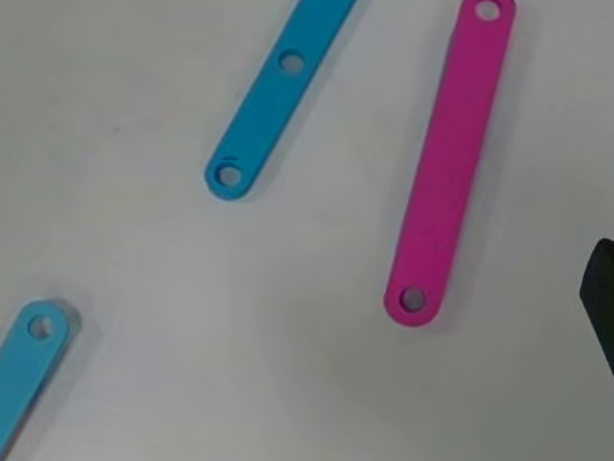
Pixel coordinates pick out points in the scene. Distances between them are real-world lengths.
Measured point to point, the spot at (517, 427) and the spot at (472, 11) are 6.1 inches apart.
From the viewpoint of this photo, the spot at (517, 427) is 12.8 inches away.
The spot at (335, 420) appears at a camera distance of 12.7 inches.
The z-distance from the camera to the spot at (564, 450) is 12.7 inches.
